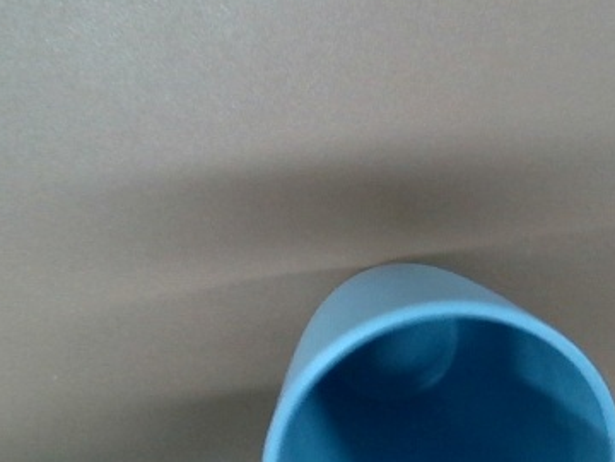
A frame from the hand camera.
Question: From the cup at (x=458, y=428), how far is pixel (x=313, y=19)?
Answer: Roughly 0.137 metres

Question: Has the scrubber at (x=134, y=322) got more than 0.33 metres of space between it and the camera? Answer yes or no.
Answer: Not in frame

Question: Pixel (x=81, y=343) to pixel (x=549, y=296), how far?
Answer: Roughly 0.173 metres

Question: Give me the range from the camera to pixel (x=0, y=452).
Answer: Roughly 0.249 metres

